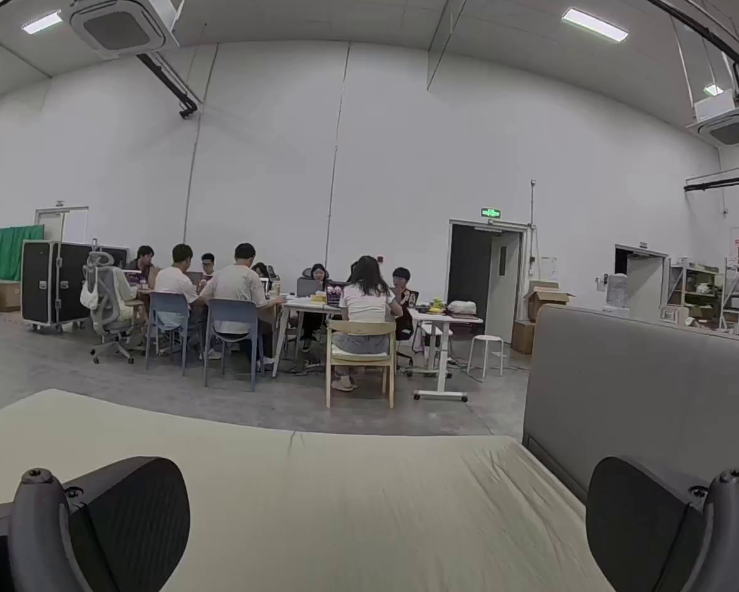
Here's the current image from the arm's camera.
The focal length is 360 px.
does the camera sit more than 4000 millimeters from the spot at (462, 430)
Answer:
No
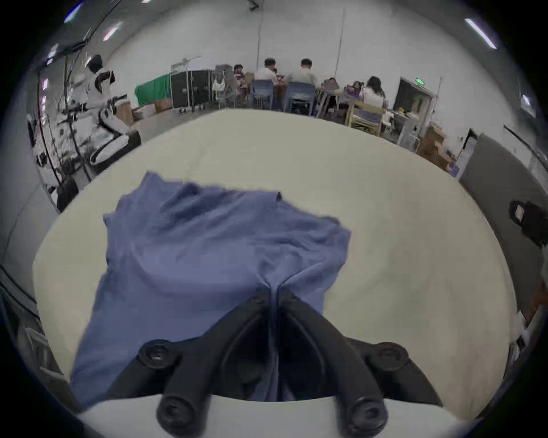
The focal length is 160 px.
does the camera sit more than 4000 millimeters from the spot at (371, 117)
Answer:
No
